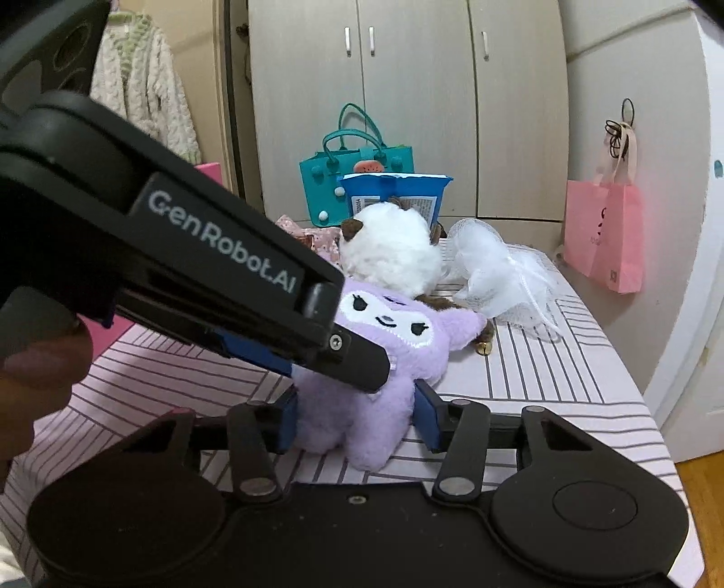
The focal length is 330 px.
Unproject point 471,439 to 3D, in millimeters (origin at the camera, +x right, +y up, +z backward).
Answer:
(29, -31, -77)

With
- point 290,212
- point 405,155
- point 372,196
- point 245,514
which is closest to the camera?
point 245,514

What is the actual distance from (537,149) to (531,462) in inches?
46.51

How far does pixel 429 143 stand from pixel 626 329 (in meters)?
0.796

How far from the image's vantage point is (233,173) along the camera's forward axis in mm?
1147

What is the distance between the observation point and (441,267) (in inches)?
9.49

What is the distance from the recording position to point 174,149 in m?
0.911

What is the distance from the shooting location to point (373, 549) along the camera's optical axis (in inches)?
1.65

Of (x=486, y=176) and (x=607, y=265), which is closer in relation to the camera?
(x=607, y=265)

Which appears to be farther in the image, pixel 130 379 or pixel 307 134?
pixel 307 134

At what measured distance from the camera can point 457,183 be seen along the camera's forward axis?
1002 mm

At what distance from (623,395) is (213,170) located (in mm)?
436

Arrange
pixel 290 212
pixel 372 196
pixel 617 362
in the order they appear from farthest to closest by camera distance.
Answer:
pixel 290 212, pixel 372 196, pixel 617 362

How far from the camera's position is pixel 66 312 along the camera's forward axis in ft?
0.198

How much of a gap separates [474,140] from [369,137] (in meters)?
0.419

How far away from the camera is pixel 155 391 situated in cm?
17.5

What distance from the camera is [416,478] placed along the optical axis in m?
0.125

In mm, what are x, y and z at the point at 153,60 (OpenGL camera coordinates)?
(-681, 856, -734)

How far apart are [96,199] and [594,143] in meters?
1.178

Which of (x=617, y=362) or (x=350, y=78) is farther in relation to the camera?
(x=350, y=78)

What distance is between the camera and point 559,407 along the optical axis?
0.151 meters

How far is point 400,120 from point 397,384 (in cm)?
100.4

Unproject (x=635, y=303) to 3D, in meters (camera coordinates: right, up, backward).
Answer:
(0.701, 0.027, -0.628)
